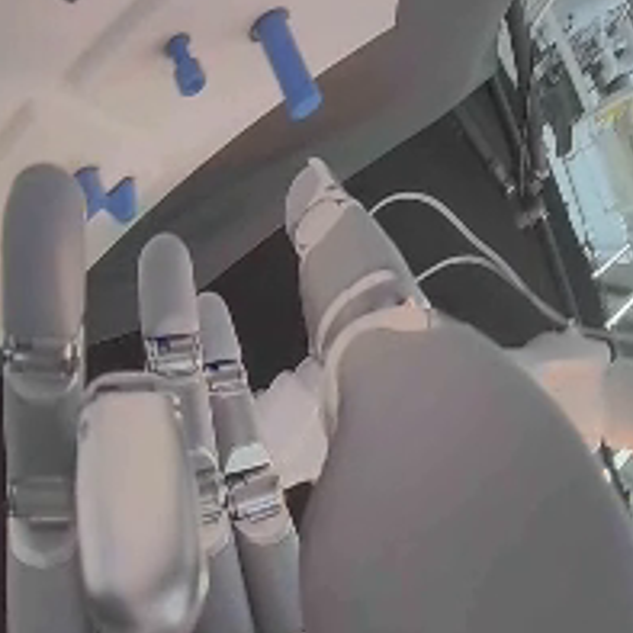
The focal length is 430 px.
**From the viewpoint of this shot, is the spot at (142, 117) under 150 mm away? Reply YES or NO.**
NO

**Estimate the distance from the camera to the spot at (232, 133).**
approximately 313 mm

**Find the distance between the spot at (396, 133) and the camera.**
approximately 626 mm

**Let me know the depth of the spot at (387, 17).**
approximately 285 mm

